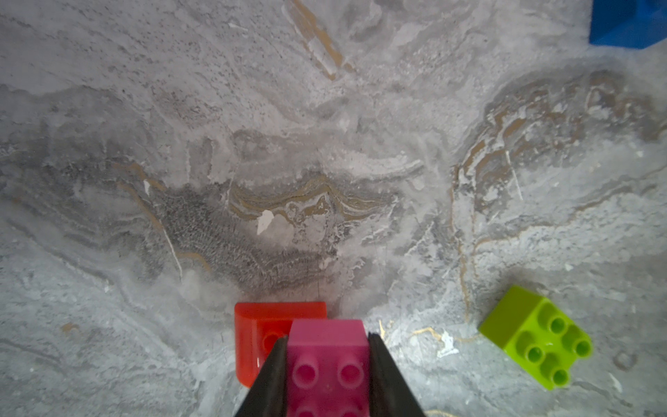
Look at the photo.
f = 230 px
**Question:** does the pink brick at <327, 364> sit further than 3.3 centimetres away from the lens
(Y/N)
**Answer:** Y

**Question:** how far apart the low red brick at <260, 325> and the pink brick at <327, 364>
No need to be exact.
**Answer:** 4 centimetres

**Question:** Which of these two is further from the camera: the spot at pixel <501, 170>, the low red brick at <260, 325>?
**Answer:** The spot at pixel <501, 170>

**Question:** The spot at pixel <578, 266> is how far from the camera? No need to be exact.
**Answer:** 13 centimetres

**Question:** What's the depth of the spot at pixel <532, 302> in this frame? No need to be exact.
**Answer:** 11 centimetres

